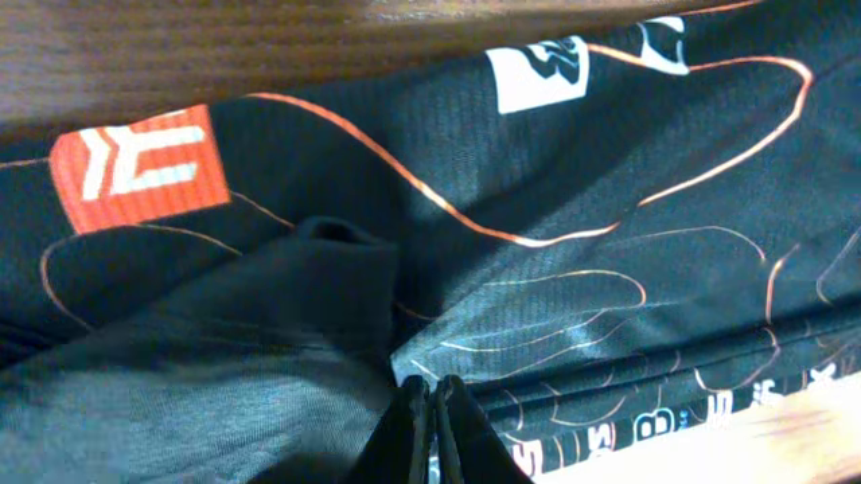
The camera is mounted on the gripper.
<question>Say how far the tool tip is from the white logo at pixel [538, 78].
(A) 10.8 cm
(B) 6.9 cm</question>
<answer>B</answer>
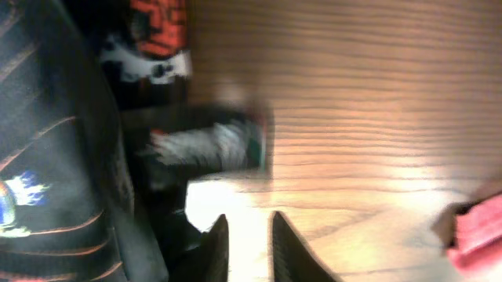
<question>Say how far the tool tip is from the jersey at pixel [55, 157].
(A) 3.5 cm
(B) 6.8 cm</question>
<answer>B</answer>
